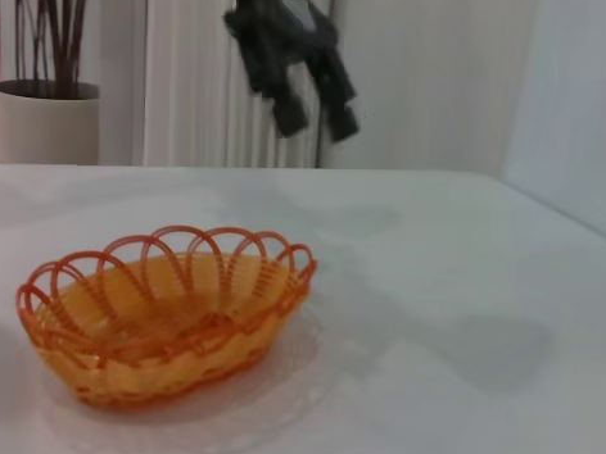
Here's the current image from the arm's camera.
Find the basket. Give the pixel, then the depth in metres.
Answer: column 163, row 311, 0.472 meters
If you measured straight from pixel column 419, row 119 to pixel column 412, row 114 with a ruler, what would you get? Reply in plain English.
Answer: Estimated: 0.027 meters.
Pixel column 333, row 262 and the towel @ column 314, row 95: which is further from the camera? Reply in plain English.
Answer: This photo doesn't show any towel.
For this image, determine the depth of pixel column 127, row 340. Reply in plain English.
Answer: Depth: 0.439 meters.
